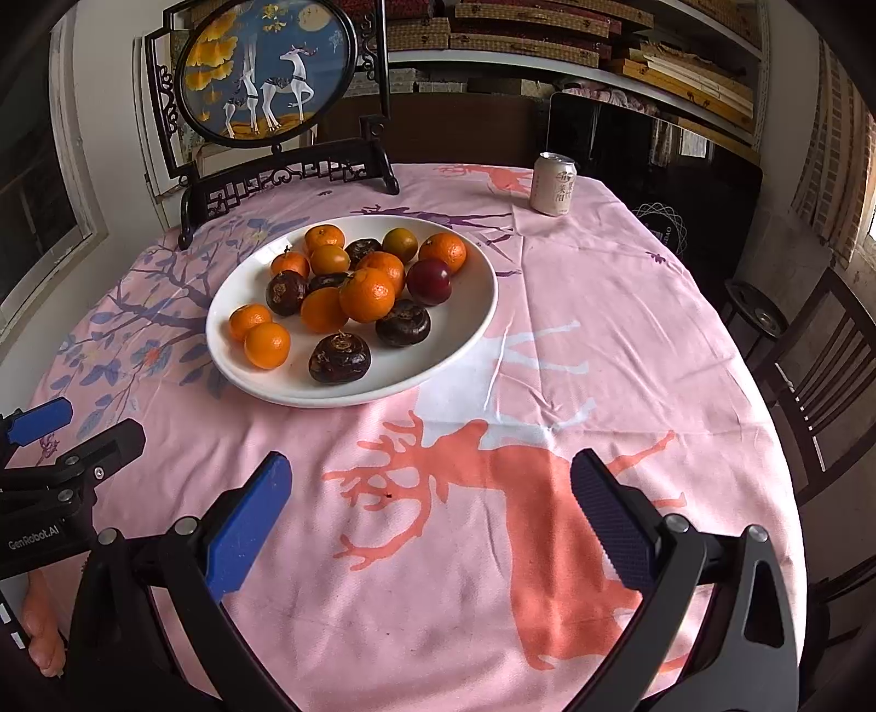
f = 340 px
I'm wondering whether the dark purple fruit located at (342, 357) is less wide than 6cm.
Yes
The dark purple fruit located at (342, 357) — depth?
Approximately 22.1cm
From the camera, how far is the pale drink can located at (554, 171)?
Approximately 40.1cm
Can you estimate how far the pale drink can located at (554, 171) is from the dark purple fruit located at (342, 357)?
Approximately 39.3cm
